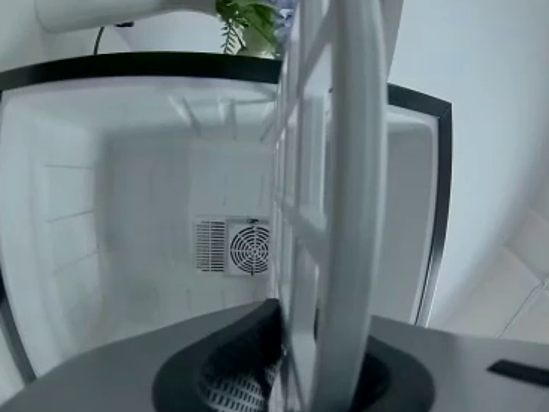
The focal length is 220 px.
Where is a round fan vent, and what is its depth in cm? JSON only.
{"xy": [249, 247], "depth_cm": 36.0}
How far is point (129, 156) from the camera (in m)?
0.31
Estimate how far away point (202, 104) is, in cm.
18.0
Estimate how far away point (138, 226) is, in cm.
32.6
